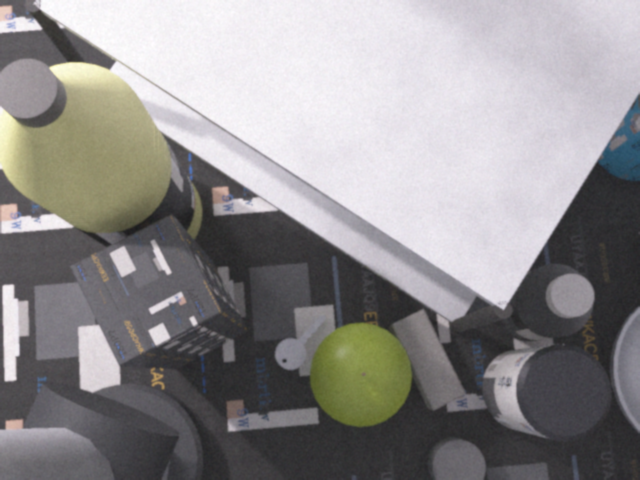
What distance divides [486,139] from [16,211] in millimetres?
407

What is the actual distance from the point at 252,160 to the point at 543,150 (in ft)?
0.864

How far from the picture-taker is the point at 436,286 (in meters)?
0.686

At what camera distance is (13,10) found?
73.2cm

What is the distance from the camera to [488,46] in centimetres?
54.8

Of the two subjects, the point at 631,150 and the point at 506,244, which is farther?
the point at 631,150

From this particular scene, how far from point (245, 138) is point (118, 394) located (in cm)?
24.3

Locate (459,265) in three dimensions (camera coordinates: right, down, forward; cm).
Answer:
(8.9, 1.6, 52.3)

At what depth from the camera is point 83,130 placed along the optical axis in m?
0.430

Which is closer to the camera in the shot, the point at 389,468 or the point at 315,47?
the point at 315,47

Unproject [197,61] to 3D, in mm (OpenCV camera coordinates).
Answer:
(-81, -119, 544)

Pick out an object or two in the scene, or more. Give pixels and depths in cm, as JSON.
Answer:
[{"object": "bottle", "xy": [549, 304], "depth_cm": 57.8}, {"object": "can", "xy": [548, 391], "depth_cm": 56.1}]

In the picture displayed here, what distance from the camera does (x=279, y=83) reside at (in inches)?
21.34

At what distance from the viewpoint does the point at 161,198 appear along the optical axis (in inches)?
21.41

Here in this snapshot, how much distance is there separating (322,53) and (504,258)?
0.592ft

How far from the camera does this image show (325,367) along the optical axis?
62.0cm

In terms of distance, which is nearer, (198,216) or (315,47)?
(315,47)

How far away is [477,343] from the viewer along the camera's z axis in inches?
27.08
